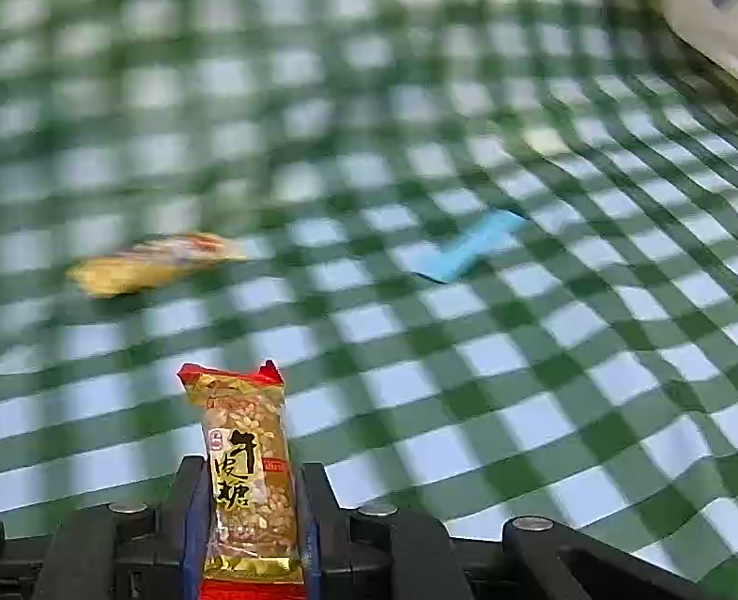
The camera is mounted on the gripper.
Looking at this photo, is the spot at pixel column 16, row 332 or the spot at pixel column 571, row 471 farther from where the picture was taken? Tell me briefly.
I'd go with the spot at pixel column 16, row 332.
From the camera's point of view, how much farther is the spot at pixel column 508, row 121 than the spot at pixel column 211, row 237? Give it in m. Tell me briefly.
My estimate is 0.124 m.
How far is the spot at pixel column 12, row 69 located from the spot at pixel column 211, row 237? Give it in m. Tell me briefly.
Just about 0.209 m.
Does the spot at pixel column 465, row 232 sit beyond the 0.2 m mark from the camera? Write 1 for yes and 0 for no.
1
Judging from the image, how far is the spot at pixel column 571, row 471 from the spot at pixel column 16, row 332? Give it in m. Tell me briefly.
Approximately 0.371 m.
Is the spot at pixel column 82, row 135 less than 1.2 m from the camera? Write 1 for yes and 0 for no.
1
